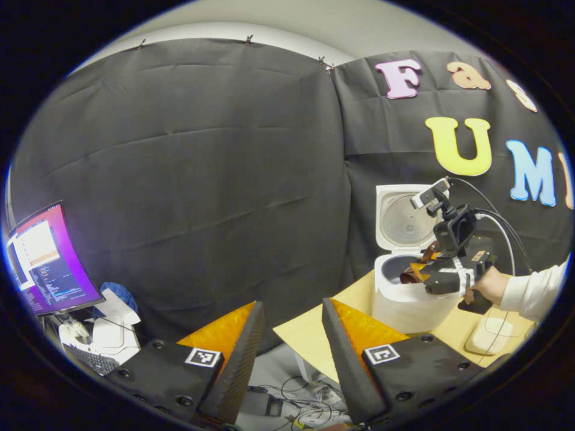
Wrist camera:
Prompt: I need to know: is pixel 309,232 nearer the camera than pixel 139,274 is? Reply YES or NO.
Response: NO

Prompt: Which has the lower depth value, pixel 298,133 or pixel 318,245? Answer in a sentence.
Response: Weighing pixel 298,133 against pixel 318,245 for camera distance, the nearer is pixel 298,133.

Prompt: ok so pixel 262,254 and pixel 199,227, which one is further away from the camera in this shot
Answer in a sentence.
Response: Between pixel 262,254 and pixel 199,227, the more distant from the lens is pixel 262,254.

